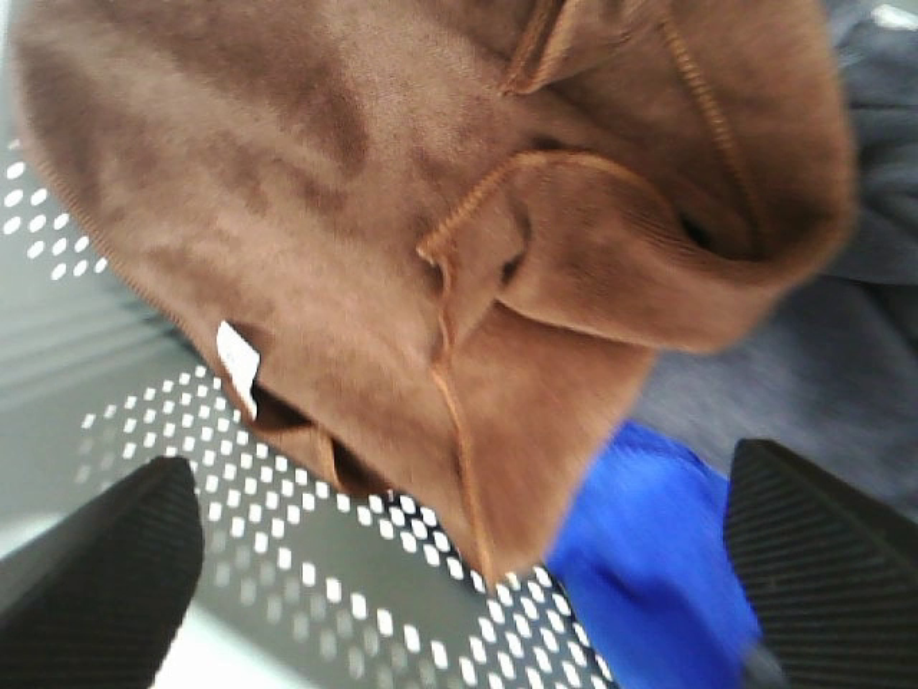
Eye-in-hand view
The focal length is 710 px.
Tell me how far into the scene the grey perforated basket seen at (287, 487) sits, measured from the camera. 27.5 centimetres
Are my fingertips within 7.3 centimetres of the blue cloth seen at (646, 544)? no
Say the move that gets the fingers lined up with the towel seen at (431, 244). left: 0.6 centimetres / up: 2.2 centimetres
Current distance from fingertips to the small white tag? 20.1 centimetres
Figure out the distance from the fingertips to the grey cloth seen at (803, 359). 15.0 centimetres
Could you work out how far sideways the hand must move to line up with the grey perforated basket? left: 6.3 centimetres
